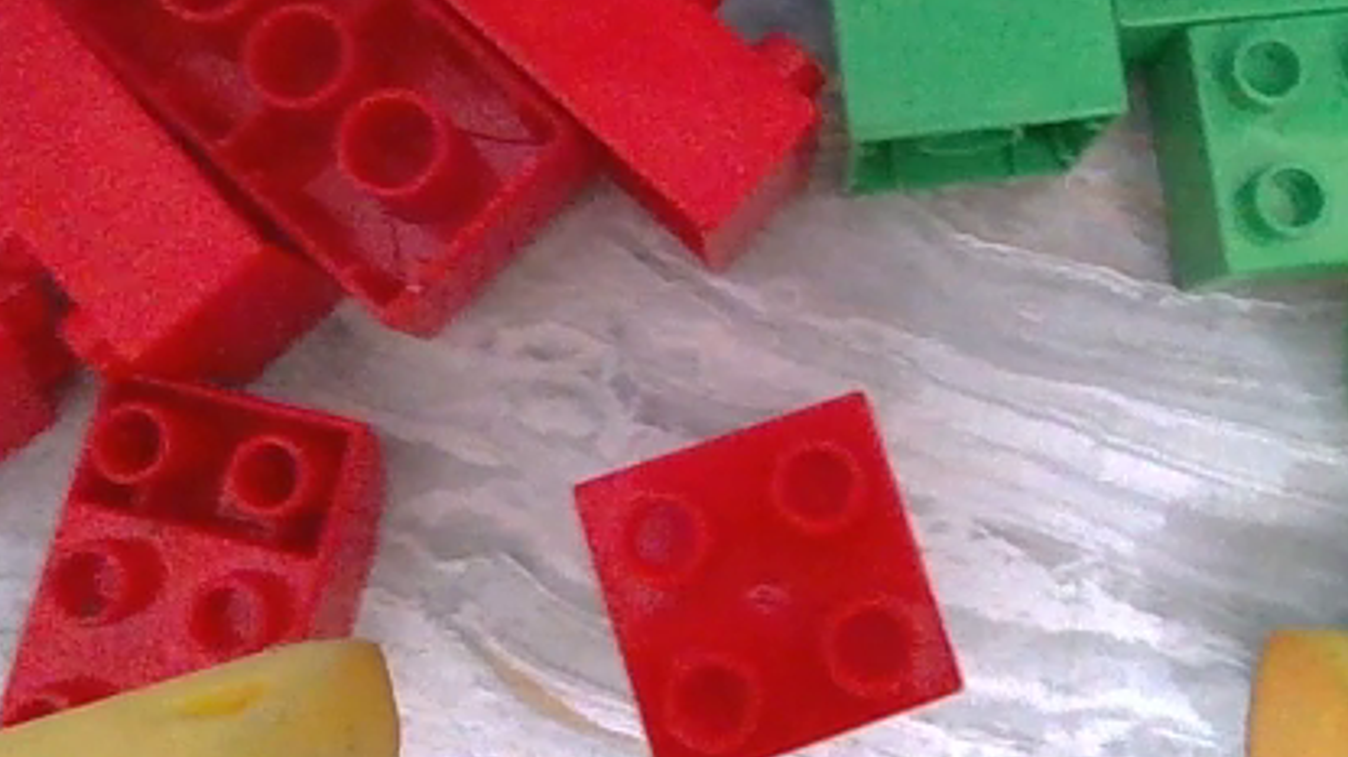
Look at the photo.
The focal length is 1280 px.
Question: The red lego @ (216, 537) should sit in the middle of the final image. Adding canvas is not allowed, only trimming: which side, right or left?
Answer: Right.

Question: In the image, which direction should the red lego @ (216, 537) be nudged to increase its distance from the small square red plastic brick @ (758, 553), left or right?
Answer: Left.

